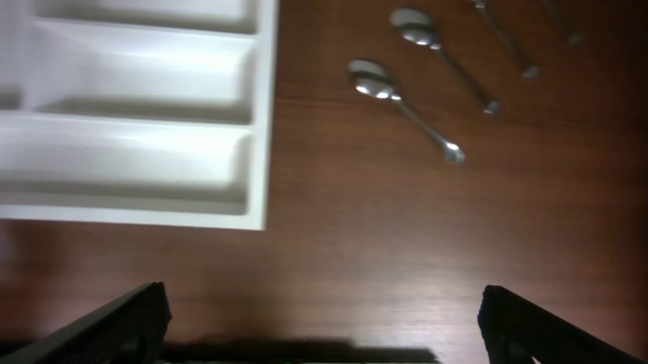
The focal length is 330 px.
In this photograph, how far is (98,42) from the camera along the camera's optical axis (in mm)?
383

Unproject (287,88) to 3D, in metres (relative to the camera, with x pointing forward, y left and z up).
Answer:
(0.420, 0.043, 0.118)

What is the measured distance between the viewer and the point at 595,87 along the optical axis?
0.46m

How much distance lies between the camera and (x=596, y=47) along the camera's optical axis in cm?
45.9

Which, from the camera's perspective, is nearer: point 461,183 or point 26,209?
point 26,209

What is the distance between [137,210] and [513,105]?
493mm

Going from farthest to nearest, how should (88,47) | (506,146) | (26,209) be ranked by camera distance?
(506,146) → (88,47) → (26,209)

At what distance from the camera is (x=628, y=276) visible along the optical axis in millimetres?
466

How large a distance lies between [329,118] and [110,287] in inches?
13.55

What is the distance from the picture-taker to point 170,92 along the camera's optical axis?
40.4cm

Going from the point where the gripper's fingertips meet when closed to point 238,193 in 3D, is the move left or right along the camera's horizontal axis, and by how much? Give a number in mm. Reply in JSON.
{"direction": "left", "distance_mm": 103}

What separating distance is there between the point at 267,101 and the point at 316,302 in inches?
10.23

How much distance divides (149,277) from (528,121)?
0.54 meters

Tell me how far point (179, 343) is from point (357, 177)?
30.9 cm

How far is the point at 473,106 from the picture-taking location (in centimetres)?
44.3

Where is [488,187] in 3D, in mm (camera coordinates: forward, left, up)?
(446, -228, -9)

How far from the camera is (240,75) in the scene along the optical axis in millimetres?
411

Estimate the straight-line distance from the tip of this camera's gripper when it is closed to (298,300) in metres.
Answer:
0.35

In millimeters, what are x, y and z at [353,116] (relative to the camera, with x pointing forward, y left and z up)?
(427, -43, 83)

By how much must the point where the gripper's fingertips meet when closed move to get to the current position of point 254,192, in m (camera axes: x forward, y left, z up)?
(0.269, 0.073, 0.022)

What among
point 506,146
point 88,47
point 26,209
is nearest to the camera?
point 26,209

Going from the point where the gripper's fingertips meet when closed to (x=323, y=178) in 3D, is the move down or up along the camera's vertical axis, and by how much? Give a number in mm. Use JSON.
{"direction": "up", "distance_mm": 38}

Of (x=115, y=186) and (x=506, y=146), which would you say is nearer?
(x=115, y=186)

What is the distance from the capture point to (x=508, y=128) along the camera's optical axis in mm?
448

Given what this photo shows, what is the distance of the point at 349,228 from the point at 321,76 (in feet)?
0.66

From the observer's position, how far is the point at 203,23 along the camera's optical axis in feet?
1.33

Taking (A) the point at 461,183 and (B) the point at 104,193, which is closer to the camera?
(B) the point at 104,193
